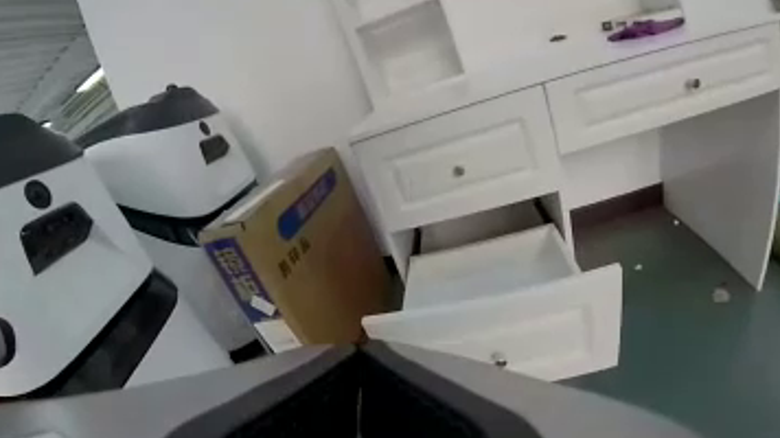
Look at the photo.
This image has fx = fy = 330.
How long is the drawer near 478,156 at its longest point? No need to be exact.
377 mm.
